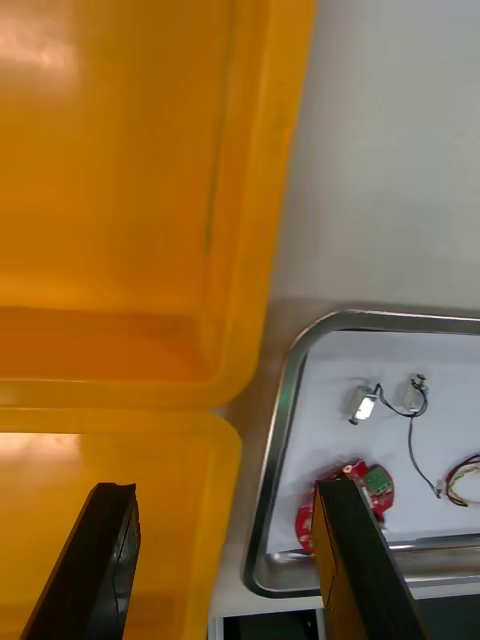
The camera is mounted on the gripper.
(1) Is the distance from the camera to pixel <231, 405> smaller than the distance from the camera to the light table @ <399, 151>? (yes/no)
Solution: no
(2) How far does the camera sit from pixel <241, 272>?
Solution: Close to 16.8 cm.
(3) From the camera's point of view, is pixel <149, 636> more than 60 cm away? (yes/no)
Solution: no
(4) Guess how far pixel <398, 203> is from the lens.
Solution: Pixel <398, 203> sits about 23.4 cm away.
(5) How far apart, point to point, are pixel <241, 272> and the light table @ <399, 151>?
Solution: 13.0 cm
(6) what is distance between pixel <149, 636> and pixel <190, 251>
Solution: My estimate is 35.2 cm.
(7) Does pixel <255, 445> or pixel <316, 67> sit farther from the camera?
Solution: Pixel <255, 445>, it's more distant.
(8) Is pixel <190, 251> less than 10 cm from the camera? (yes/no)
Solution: no
